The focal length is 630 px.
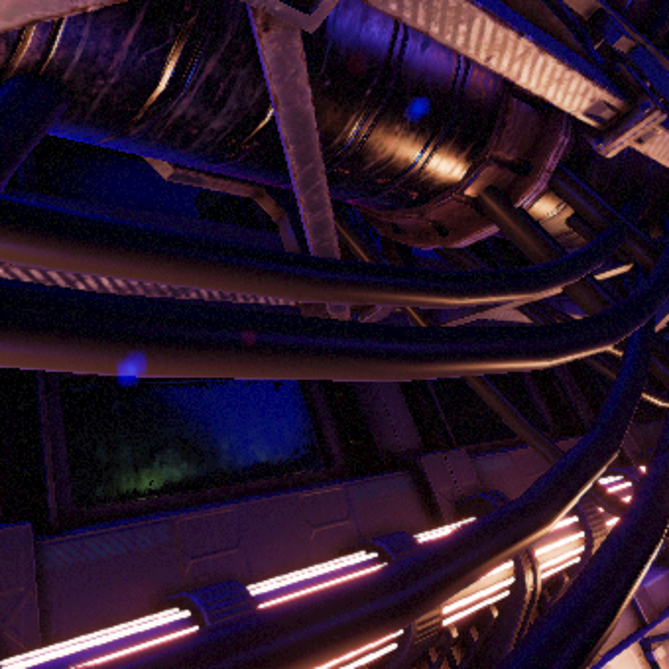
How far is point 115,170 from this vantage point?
24.1ft

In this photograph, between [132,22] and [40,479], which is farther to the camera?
[40,479]

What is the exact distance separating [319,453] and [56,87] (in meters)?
5.97

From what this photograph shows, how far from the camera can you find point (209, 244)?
148cm

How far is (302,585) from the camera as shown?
508 cm

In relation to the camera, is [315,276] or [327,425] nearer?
[315,276]

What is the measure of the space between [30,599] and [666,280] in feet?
13.5

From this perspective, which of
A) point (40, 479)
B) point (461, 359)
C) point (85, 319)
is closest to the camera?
point (85, 319)

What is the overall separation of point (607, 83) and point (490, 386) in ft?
7.06

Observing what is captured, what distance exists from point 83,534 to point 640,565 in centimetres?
377

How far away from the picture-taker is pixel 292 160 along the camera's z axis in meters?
2.25

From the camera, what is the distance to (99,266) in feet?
4.27

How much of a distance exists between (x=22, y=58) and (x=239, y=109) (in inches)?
32.4

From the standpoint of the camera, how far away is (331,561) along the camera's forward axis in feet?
18.2

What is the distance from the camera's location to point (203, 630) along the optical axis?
50.5 inches

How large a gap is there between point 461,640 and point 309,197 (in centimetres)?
607

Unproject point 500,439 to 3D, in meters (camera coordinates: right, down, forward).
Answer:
(2.38, 1.42, 9.76)

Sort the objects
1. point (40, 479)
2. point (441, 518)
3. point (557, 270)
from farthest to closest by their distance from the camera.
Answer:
point (441, 518), point (40, 479), point (557, 270)

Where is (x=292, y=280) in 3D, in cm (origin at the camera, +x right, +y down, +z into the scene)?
(-11, -15, 165)

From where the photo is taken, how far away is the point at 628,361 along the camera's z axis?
11.2 ft

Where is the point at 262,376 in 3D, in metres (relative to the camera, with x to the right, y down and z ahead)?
(-0.14, 0.07, 1.25)

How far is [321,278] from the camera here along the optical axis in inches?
67.7

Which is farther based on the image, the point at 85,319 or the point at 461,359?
the point at 461,359
